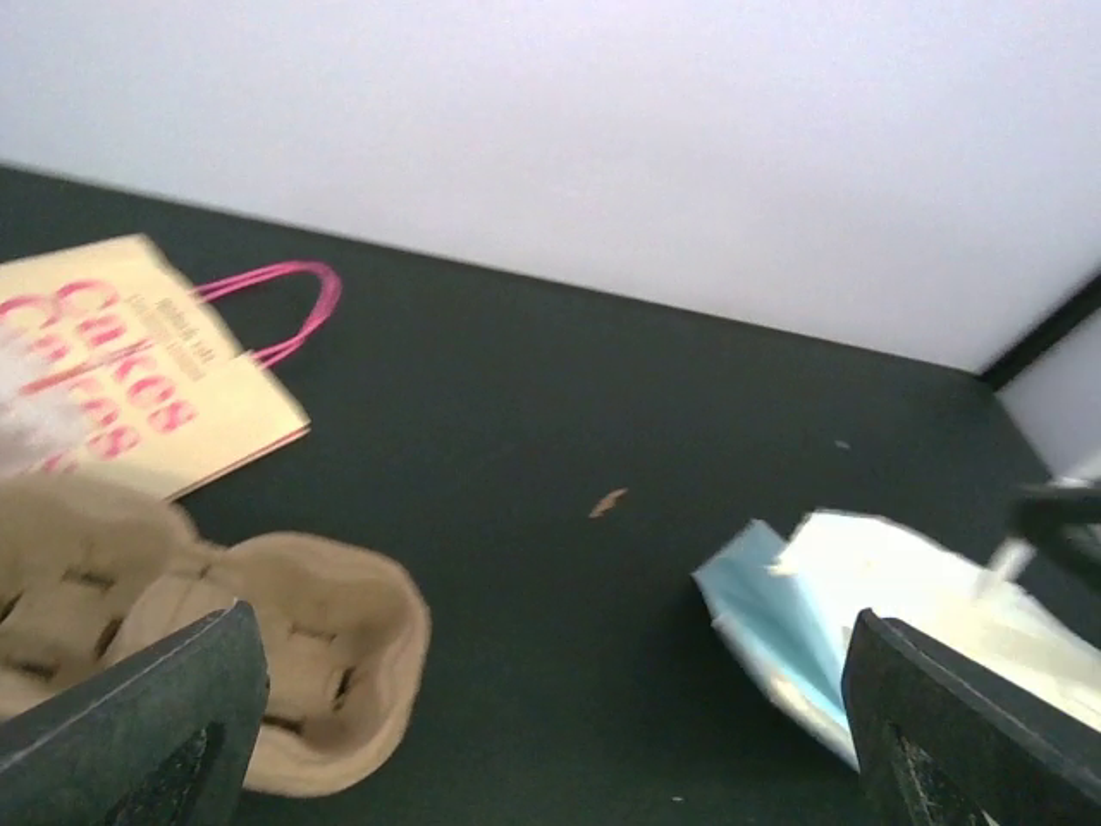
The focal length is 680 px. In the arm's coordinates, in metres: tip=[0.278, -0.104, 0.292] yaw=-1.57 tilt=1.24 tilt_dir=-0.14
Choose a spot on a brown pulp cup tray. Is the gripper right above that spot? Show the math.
Brown pulp cup tray: pixel (109, 568)
Where the gripper would land: below the picture
Offset right in the picture ≈ -0.134 m
Offset up in the picture ≈ 0.125 m
Picture right, in the arm's axes = (cos(yaw), sin(yaw)) = (cos(-1.57), sin(-1.57)) = (0.001, -1.000)
Picture up, in the arm's axes = (-sin(yaw), cos(yaw)) = (1.000, 0.001)
Move = offset right × picture right + offset up × picture up = -0.134 × (0.001, -1.000) + 0.125 × (1.000, 0.001) = (0.125, 0.134) m
Target = tip + move = (0.278, -0.104) + (0.125, 0.134) = (0.403, 0.030) m
Distance to move = √(0.125² + 0.134²) = 0.183 m
Lined up (within 0.02 m)? 0.183 ≥ 0.02, so no
